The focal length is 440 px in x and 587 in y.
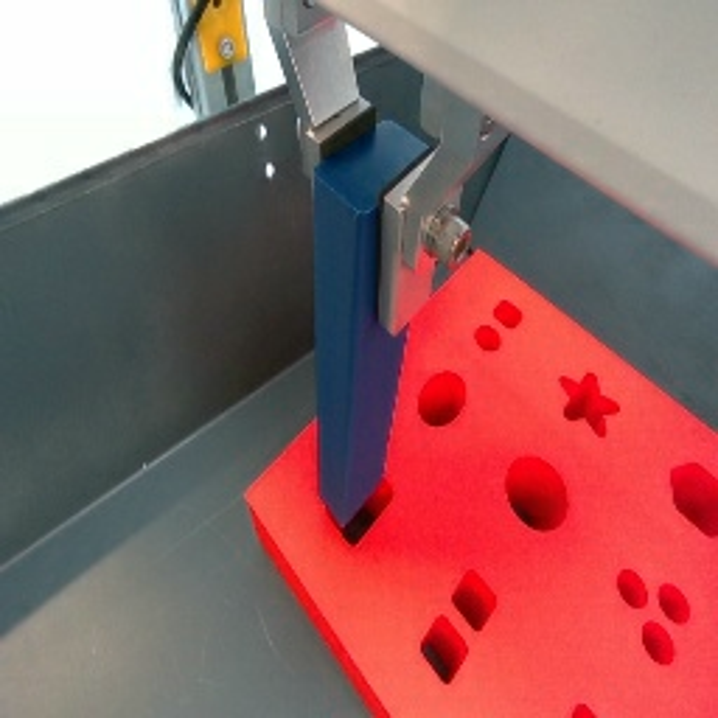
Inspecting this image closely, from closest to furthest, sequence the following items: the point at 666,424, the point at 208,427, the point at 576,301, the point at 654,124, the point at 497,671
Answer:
1. the point at 654,124
2. the point at 497,671
3. the point at 666,424
4. the point at 208,427
5. the point at 576,301

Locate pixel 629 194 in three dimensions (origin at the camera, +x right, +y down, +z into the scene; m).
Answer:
(0.043, -0.019, 0.066)

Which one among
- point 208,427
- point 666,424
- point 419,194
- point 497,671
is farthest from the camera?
point 208,427

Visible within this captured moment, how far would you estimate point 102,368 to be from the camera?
0.271 m

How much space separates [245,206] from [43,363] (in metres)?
0.138

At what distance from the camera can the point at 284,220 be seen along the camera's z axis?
0.308 metres

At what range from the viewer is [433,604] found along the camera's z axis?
0.726ft

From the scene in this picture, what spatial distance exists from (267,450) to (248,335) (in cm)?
6.5

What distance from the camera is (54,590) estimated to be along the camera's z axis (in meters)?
0.270

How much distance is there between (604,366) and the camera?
0.293 meters

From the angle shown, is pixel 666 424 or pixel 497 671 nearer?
pixel 497 671

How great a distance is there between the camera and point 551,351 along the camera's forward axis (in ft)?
0.983

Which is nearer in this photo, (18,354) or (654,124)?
(654,124)

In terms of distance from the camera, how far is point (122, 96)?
12.24 inches

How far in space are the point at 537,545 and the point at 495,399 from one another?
2.84 inches

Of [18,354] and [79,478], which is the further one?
[79,478]

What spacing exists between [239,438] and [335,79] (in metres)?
0.240

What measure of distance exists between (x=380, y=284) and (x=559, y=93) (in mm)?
70

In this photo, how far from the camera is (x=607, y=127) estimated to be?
65 millimetres

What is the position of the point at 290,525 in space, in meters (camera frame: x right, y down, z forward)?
(-0.033, 0.069, 0.241)

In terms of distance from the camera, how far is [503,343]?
30.2 cm

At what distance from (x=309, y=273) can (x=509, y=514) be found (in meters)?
0.190

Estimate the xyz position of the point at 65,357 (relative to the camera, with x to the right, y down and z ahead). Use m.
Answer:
(-0.168, -0.001, 0.256)
